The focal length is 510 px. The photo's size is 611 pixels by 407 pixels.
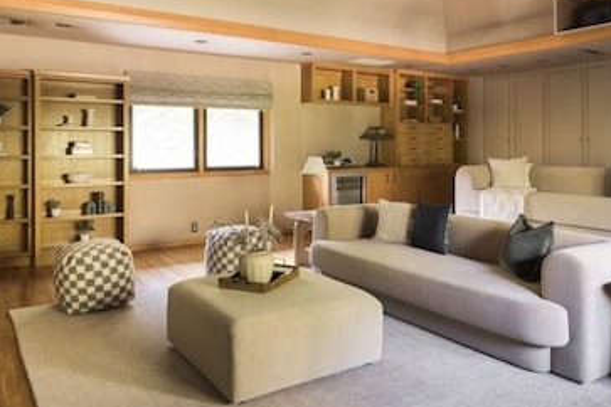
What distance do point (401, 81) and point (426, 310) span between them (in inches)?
199

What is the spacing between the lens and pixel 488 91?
8.36 m

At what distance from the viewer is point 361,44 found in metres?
6.26

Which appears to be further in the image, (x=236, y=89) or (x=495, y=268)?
(x=236, y=89)

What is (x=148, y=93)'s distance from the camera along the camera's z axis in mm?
5813

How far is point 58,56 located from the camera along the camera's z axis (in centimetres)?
536

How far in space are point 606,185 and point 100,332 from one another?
5.59m

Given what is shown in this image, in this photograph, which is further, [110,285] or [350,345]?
[110,285]

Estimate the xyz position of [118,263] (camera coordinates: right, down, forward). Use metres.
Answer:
(-1.39, 0.43, 3.81)

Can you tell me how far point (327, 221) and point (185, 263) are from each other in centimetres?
177

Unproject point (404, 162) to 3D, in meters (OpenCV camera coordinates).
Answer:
(1.54, -0.67, 7.91)

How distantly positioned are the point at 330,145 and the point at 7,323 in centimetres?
494

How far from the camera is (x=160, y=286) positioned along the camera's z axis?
4472 millimetres

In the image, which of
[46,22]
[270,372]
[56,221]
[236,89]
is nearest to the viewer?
[270,372]

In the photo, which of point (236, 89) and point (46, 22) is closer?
point (46, 22)

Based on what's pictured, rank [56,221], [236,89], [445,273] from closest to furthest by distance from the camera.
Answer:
[445,273] < [56,221] < [236,89]

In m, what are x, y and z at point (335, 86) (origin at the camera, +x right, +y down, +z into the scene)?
(0.43, -1.70, 7.21)

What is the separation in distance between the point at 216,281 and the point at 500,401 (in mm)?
1627

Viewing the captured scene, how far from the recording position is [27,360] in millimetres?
2915

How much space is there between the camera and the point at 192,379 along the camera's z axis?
2.76 metres

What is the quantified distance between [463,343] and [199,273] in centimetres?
261

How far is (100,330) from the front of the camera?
340 centimetres

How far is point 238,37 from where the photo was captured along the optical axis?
5255 mm
